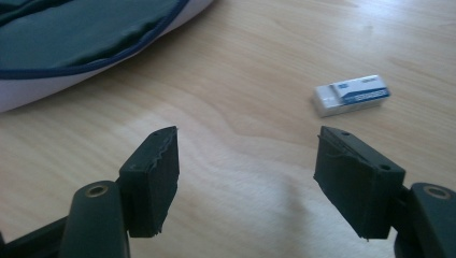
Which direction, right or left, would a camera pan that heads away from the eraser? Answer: left
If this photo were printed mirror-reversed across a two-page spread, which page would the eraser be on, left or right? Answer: left
